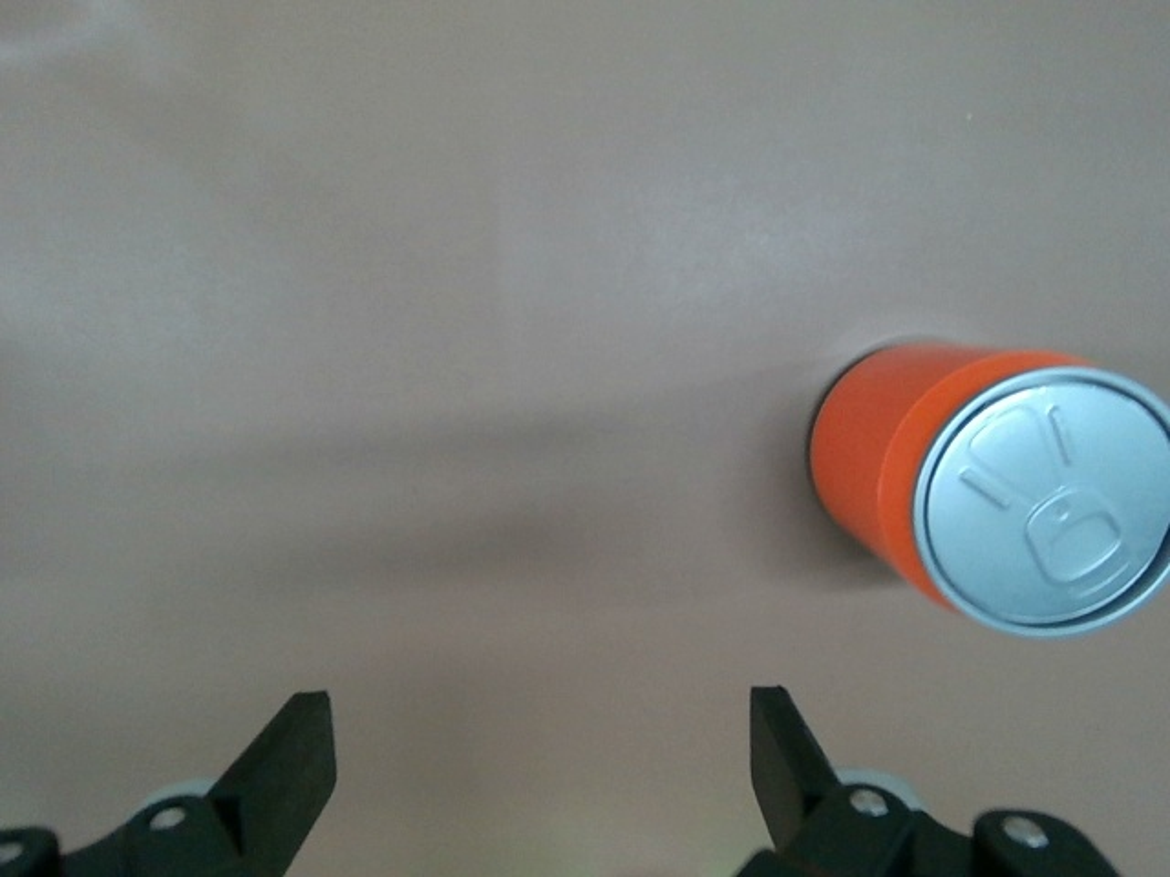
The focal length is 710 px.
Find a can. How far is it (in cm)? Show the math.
Pixel: (1000, 475)
Opposite edges: (989, 349), (989, 625)
Size in pixels = 625 - 349 = 276 px
Actual size ≈ 17.2 cm
Distance = focal length × actual size / size in pixels = 710 × 17.2 / 276 = 44.2 cm
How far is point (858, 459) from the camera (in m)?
0.502
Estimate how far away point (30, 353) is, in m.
0.636
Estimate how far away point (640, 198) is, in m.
0.591
